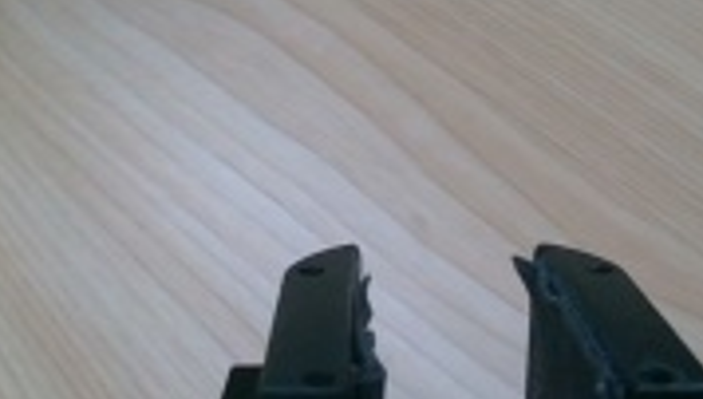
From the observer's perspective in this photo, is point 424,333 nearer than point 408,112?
Yes

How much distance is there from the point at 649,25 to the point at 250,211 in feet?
0.389

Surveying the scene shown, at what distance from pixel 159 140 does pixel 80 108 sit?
21 mm

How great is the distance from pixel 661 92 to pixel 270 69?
0.309ft

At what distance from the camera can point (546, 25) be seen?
22.2 centimetres

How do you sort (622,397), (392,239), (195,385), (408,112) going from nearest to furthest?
(622,397), (195,385), (392,239), (408,112)

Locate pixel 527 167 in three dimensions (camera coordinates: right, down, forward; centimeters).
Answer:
(3.9, -0.7, 18.9)

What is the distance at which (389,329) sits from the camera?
0.527ft

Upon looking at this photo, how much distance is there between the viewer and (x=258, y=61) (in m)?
0.207

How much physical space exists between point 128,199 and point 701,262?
0.118 metres

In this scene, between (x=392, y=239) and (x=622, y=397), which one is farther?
(x=392, y=239)

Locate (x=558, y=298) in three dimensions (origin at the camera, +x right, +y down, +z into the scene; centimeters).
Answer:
(2.1, 1.0, 8.8)

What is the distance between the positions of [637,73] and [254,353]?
0.120 m

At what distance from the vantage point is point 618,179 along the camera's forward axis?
18.9 centimetres

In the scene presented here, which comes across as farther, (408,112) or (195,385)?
(408,112)

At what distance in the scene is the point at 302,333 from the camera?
83 mm

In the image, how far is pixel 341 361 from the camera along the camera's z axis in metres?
0.077

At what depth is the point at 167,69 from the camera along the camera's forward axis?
20.4 centimetres

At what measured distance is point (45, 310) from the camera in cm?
15.9

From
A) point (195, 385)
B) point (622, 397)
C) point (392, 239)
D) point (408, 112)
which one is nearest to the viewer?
point (622, 397)

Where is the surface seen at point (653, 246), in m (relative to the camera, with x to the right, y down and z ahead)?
(0.063, 0.010, 0.177)

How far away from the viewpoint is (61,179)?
0.180 meters

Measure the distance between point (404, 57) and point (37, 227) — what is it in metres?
0.093
